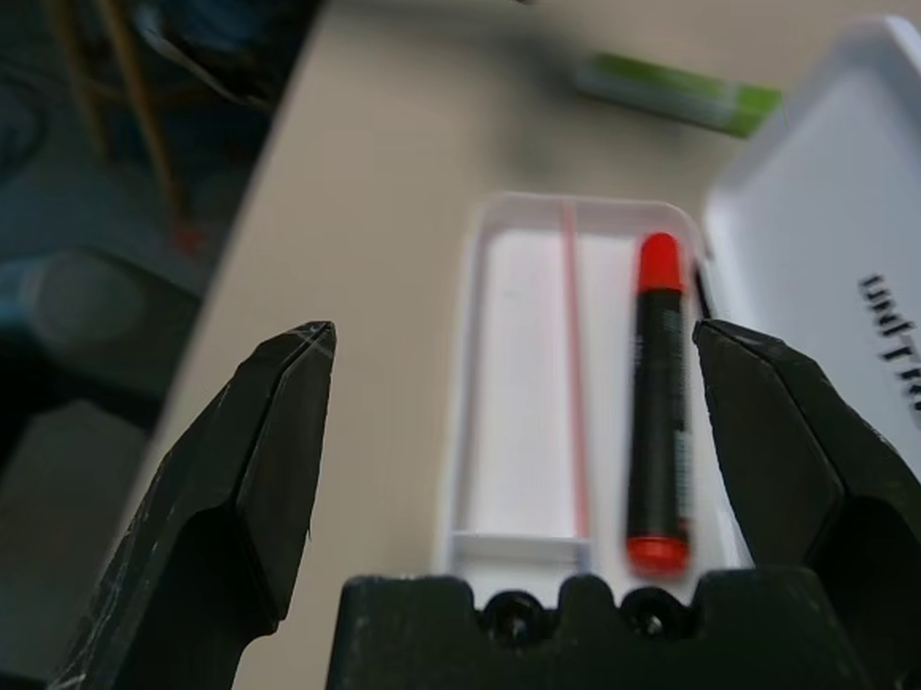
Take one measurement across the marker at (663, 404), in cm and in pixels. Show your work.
Real span ≈ 1.4 cm
Edge pixels: (633, 404), (683, 404)
Apparent span = 683 - 633 = 50 px
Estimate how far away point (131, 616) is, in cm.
6.3
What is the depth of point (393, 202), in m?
0.264
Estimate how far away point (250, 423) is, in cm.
8.6
